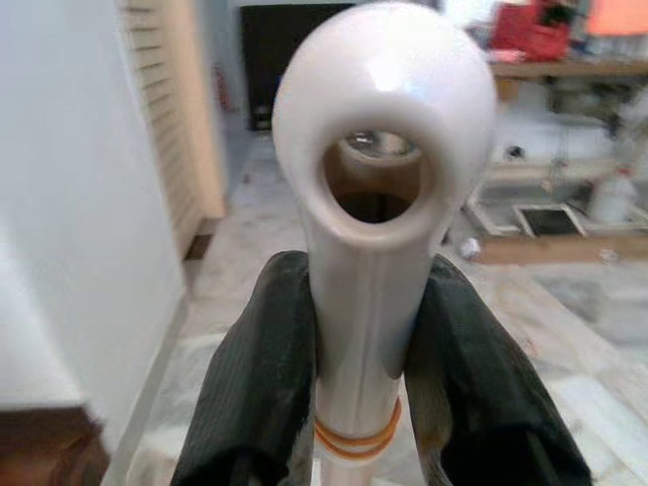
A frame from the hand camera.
The pale broom handle located at (378, 253) appears at a camera distance of 61 mm.
In this photo, of the surface at (259, 286) and the surface at (154, 462), the more distant one is the surface at (154, 462).
Between the surface at (53, 397) and the surface at (317, 285), the one that lies farther from the camera is the surface at (53, 397).
Comparing the surface at (91, 104) with the surface at (305, 272), the nearer to the camera is the surface at (305, 272).
Relative to the camera, the surface at (114, 418) sits at a depth of 880 mm.
A string stretched from the surface at (114, 418) to the pale broom handle located at (378, 253) would measure 1016 mm.
Measured point to point, the surface at (317, 285) and the surface at (154, 462) are 965 mm apart.
